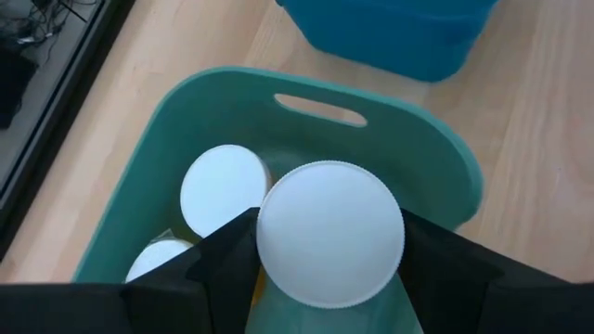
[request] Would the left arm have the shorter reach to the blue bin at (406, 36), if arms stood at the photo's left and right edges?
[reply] No
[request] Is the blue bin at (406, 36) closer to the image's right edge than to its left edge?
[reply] Yes
